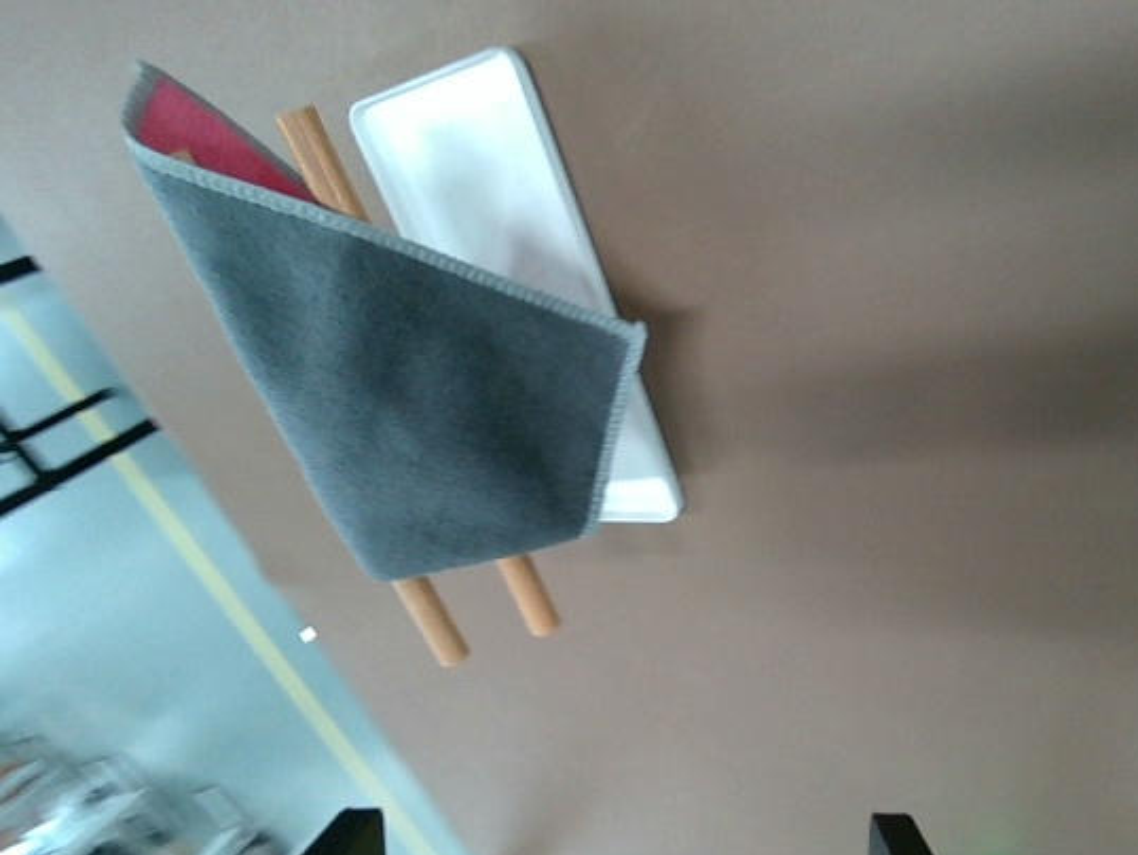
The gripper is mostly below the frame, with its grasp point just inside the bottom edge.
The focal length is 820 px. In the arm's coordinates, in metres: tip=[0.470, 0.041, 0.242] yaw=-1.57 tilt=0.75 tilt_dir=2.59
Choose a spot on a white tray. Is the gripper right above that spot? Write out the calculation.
White tray: at (457, 142)
Where the gripper would land: (918, 314)
Error right in the image ≈ -0.219 m
Error up in the image ≈ 0.043 m
Image right, in the arm's axes = (cos(yaw), sin(yaw)) = (cos(-1.57), sin(-1.57)) = (0.001, -1.000)
Image up, in the arm's axes = (-sin(yaw), cos(yaw)) = (1.000, 0.001)
Move = error right × image right + error up × image up = -0.219 × (0.001, -1.000) + 0.043 × (1.000, 0.001) = (0.043, 0.219) m
Goal = tip + move = (0.470, 0.041) + (0.043, 0.219) = (0.513, 0.260) m
Distance to move = √(0.043² + 0.219²) = 0.223 m
Lined up (within 0.02 m)? 0.223 ≥ 0.02, so no
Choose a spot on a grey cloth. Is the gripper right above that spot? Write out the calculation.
Grey cloth: at (445, 401)
Where the gripper would land: (918, 314)
Error right in the image ≈ -0.161 m
Error up in the image ≈ -0.022 m
Image right, in the arm's axes = (cos(yaw), sin(yaw)) = (cos(-1.57), sin(-1.57)) = (0.001, -1.000)
Image up, in the arm's axes = (-sin(yaw), cos(yaw)) = (1.000, 0.001)
Move = error right × image right + error up × image up = -0.161 × (0.001, -1.000) + (-0.022) × (1.000, 0.001) = (-0.022, 0.161) m
Goal = tip + move = (0.470, 0.041) + (-0.022, 0.161) = (0.448, 0.202) m
Distance to move = √((-0.022)² + 0.161²) = 0.162 m
Lined up (within 0.02 m)? 0.162 ≥ 0.02, so no
